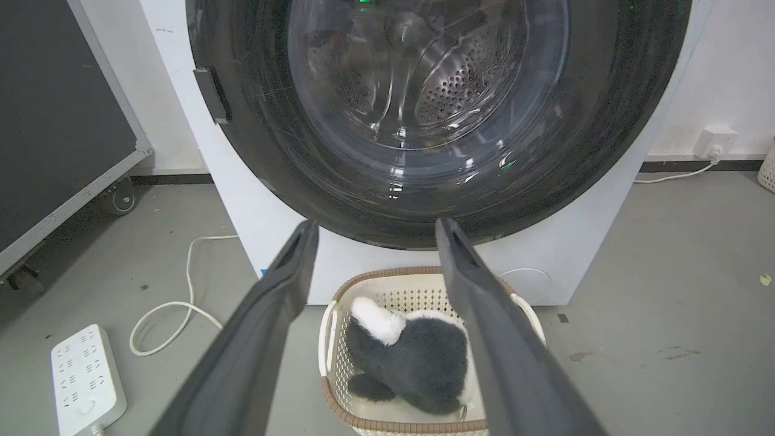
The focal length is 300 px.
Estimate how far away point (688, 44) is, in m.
0.29
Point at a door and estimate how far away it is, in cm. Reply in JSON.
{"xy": [272, 158], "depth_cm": 37.3}
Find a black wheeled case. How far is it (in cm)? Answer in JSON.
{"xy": [61, 122], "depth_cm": 75.1}
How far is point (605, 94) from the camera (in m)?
0.30
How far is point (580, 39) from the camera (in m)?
0.29
